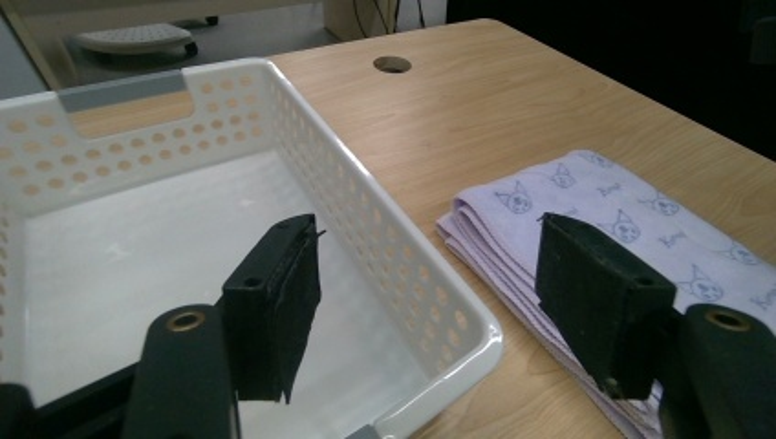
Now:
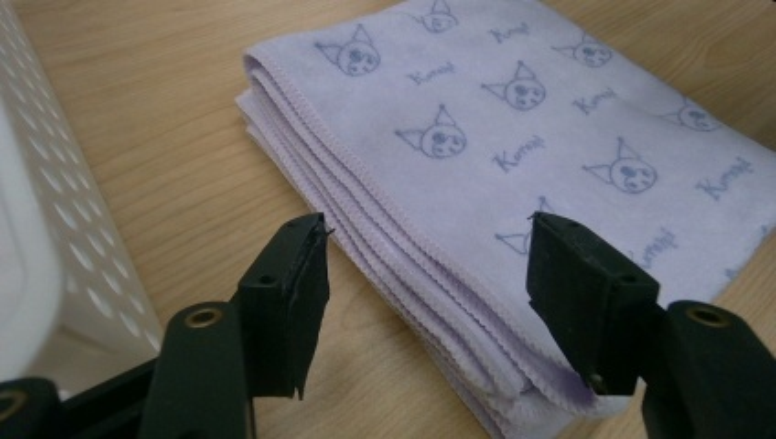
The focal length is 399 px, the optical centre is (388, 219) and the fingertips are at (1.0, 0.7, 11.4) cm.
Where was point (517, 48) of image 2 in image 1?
[616, 200]
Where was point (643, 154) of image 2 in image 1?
[711, 277]
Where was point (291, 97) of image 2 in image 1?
[489, 227]
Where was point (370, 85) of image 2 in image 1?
[528, 220]
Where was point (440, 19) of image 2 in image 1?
[564, 178]
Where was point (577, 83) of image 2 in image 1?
[659, 226]
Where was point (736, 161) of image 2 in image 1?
[774, 286]
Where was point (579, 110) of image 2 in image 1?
[663, 244]
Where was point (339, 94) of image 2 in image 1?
[512, 225]
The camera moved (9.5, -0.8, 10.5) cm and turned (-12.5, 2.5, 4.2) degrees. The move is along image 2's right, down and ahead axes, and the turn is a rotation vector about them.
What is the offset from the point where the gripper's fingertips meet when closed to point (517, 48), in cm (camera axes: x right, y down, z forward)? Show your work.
Same point in image 1: (616, 200)
Lens distortion: small
With the camera's turn undone = (616, 200) rotated by (12.5, -2.5, -4.2) degrees = (597, 95)
Disparity in x = 597 - 517 = 80 px
Pixels from centre = 597 - 388 = 209 px
Depth = (focal length · move right - pixels from centre · move ahead) / disparity = (399 · 9.5 - 209 · 10.5) / 80 = (3790.5 - 2194.5) / 80 = 1596 / 80 = 19.9 cm
Right of the camera = (x - centre x) · depth / focal length = (517 - 388) · 19.9 / 399 = 6.4 cm
Down from the camera = (y - centre y) · depth / focal length = (48 - 219) · 19.9 / 399 = -8.5 cm
Offset = (right, down, depth) - fingertips = (6.4, -8.5, 19.9) - (1.0, 0.7, 11.4) = (5.4, -9.2, 8.5) cm
Between the fingers? no
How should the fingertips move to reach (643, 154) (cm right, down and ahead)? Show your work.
Same point in image 1: (711, 277)
Lens distortion: small
With the camera's turn undone = (711, 277) rotated by (12.5, -2.5, -4.2) degrees = (683, 167)
Disparity in x = 683 - 643 = 40 px
Pixels from centre = 683 - 388 = 295 px
Depth = (focal length · move right - pixels from centre · move ahead) / disparity = (399 · 9.5 - 295 · 10.5) / 40 = (3790.5 - 3097.5) / 40 = 693 / 40 = 17.3 cm
Right of the camera = (x - centre x) · depth / focal length = (643 - 388) · 17.3 / 399 = 11.1 cm
Down from the camera = (y - centre y) · depth / focal length = (154 - 219) · 17.3 / 399 = -2.8 cm
Offset = (right, down, depth) - fingertips = (11.1, -2.8, 17.3) - (1.0, 0.7, 11.4) = (10.1, -3.5, 5.9) cm
Between the fingers? no
